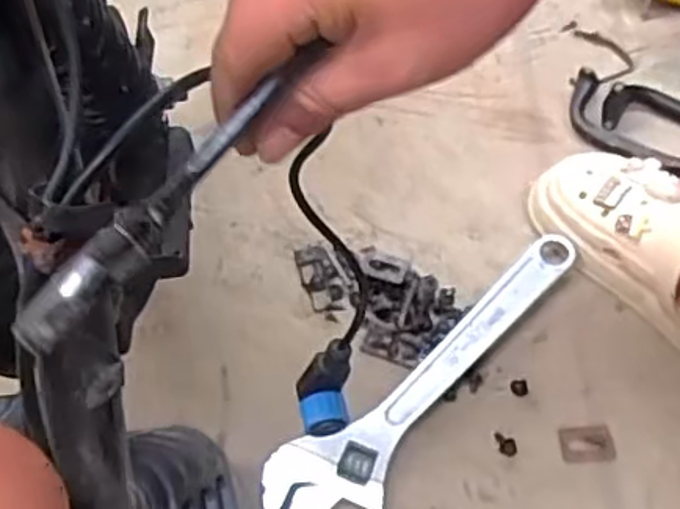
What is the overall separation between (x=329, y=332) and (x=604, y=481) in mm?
257

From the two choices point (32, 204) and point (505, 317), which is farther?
point (505, 317)

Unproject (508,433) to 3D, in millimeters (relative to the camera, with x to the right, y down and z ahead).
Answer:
(139, 148, 762)

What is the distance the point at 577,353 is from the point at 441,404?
0.132 metres

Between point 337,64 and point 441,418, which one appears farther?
point 441,418

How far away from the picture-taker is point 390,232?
86.0 cm

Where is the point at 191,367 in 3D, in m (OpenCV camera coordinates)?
(-0.131, 0.099, 0.782)

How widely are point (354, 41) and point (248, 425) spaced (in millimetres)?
523

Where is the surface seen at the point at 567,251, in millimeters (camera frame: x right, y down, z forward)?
(204, -4, 824)

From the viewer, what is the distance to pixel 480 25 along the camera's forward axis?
0.284 m

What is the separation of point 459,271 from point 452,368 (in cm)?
10.2

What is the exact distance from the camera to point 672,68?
957mm

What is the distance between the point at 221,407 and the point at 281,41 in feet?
1.727

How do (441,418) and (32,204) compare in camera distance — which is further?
(441,418)

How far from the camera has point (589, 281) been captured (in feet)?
2.717

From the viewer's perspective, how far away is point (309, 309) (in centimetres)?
82.1

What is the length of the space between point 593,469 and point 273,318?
0.296 meters

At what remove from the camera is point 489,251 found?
33.11 inches

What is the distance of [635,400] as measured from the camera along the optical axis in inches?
30.69

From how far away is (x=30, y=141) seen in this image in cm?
28.4

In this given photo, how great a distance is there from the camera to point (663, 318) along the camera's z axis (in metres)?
0.797
